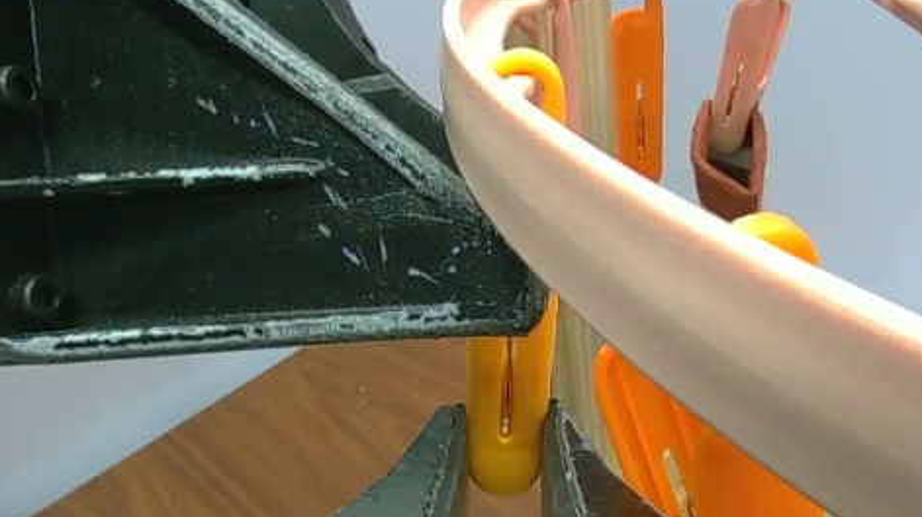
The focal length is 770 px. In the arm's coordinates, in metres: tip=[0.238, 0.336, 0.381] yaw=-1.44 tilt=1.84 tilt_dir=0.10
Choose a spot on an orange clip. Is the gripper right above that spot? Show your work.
Orange clip: at (639, 53)
Going straight down, the gripper lands at: (505, 423)
Error right in the image ≈ 0.039 m
Error up in the image ≈ 0.095 m
Image right, in the arm's axes = (cos(yaw), sin(yaw)) = (cos(-1.44), sin(-1.44)) = (0.130, -0.991)
Image up, in the arm's axes = (-sin(yaw), cos(yaw)) = (0.991, 0.130)
Move = error right · image right + error up · image up = 0.039 · (0.130, -0.991) + 0.095 · (0.991, 0.130) = (0.099, -0.026) m
Goal = tip + move = (0.238, 0.336) + (0.099, -0.026) = (0.337, 0.310) m
Distance to move = √(0.099² + (-0.026)²) = 0.102 m
Lined up (within 0.02 m)? 0.102 ≥ 0.02, so no
